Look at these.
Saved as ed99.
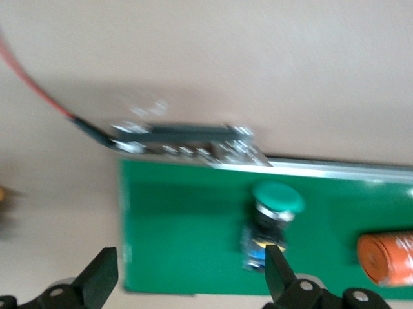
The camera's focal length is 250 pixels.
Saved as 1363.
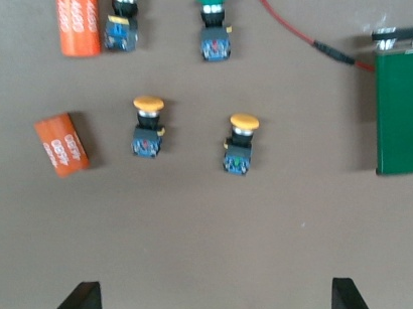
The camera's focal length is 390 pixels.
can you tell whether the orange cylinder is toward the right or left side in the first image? right
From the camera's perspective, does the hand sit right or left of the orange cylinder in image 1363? right
